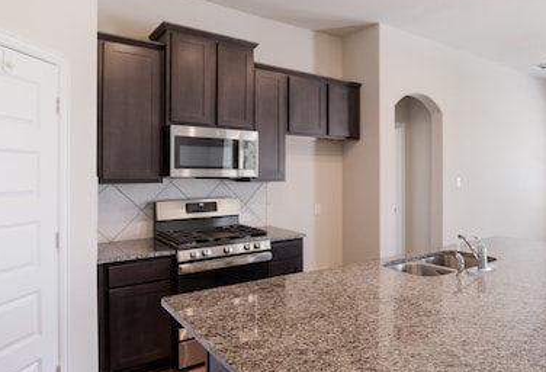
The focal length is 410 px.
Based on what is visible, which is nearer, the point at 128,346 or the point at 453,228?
the point at 128,346

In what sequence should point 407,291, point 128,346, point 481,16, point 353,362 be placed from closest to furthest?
point 353,362
point 407,291
point 128,346
point 481,16

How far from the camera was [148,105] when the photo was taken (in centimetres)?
301

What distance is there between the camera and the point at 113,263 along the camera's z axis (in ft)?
9.14

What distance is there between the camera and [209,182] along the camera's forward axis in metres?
3.67

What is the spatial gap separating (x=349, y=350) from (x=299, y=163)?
301 cm

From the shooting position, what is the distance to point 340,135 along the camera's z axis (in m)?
4.04

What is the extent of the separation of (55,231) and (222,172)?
51.3 inches

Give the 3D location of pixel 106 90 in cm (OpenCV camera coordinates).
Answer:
(-111, -65, 286)

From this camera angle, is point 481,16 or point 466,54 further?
point 466,54

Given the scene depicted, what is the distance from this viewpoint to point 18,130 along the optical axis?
208cm

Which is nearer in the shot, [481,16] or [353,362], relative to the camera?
[353,362]

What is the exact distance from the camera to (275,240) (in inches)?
133

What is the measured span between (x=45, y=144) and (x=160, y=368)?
1777 millimetres

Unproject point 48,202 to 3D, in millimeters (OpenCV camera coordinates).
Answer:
(-1145, 77, 2268)

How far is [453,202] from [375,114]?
1.58 m

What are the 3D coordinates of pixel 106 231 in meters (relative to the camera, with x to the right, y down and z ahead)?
(-1.22, 0.33, 3.24)

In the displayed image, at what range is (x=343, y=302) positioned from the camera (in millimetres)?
1674

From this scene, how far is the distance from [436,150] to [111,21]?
3561 mm

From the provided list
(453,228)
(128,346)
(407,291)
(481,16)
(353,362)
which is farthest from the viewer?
(453,228)

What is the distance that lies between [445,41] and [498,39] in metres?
0.59

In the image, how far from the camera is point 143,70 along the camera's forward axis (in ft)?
9.74

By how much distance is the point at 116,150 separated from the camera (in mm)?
2920
